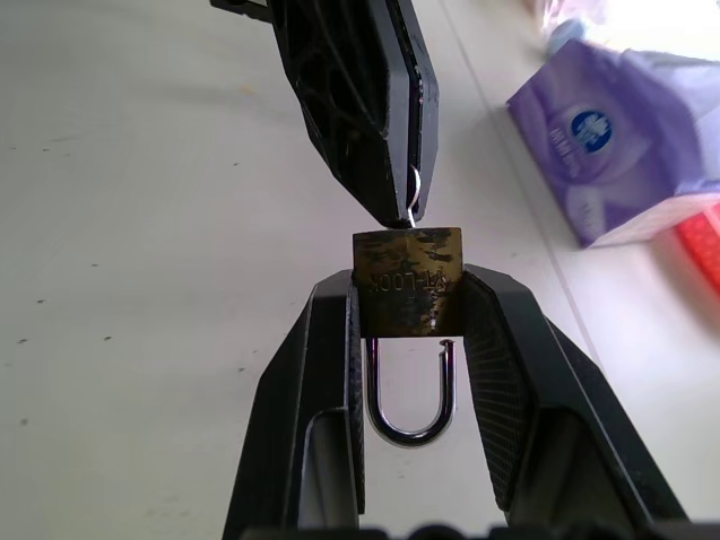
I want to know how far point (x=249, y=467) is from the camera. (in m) 0.057 m
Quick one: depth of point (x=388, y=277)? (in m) 0.095 m
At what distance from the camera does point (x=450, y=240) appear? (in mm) 95 mm
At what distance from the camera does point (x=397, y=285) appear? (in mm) 94 mm
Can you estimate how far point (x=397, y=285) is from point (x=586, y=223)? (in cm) 25.8 cm
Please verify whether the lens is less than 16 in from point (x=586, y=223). yes
